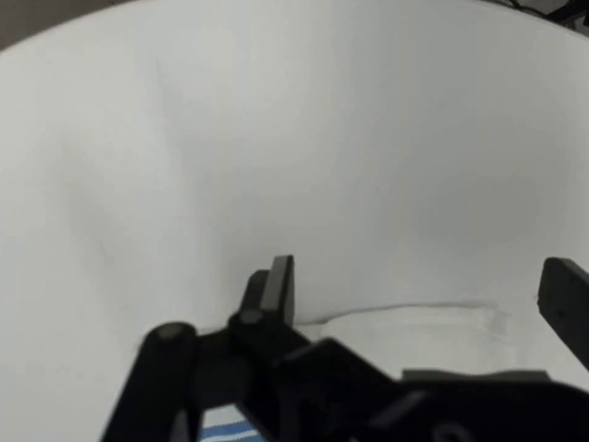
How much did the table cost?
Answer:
I can't tell the table's price from this photo.
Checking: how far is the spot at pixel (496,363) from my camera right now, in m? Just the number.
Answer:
0.319
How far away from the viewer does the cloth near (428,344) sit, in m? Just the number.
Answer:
0.319
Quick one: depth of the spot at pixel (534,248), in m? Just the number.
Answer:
0.298
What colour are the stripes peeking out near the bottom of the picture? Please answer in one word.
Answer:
Blue
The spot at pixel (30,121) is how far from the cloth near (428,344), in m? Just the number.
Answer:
0.307
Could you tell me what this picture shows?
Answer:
A close view from a robot's wrist or hand-held gripper, with dark gripper parts in front of a round white tabletop and a white cloth with blue stripes partly hidden behind them.
